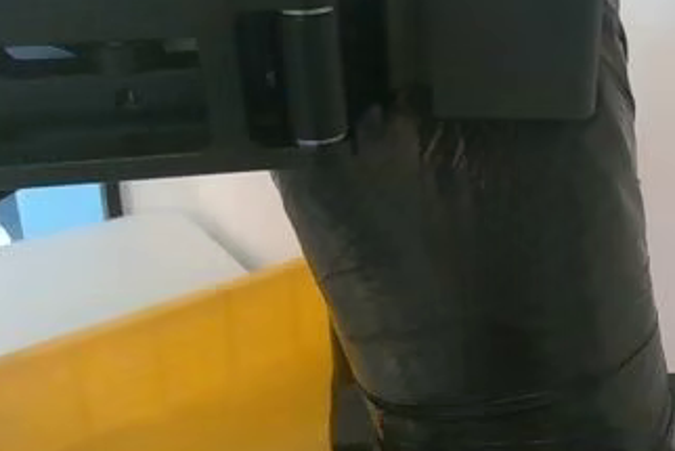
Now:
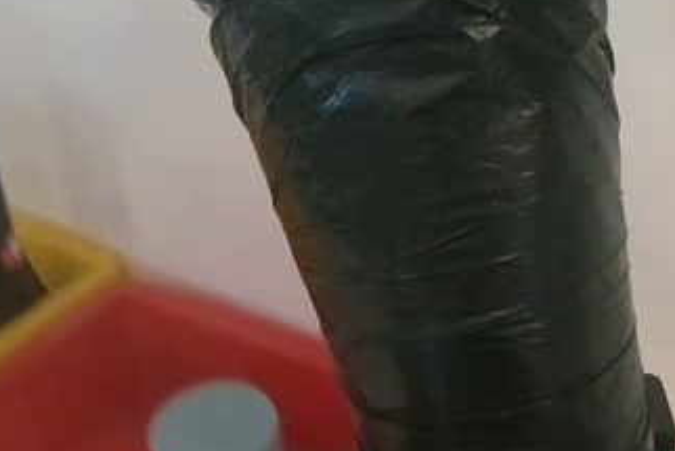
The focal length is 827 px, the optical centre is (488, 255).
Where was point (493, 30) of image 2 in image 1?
moved
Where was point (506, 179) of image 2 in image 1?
moved
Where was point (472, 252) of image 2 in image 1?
moved
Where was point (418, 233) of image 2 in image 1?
moved
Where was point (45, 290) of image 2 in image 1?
hidden
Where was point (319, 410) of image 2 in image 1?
out of view
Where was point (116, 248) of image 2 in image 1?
hidden
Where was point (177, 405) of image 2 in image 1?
out of view
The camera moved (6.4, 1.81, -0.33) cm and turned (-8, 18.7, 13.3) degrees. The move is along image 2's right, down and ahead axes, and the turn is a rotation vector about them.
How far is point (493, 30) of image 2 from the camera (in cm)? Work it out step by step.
Same point in image 1: it moved, so can't triangulate
Estimated depth: about 9.4 cm
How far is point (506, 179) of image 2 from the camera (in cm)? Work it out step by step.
Same point in image 1: it moved, so can't triangulate
Estimated depth: about 10.1 cm
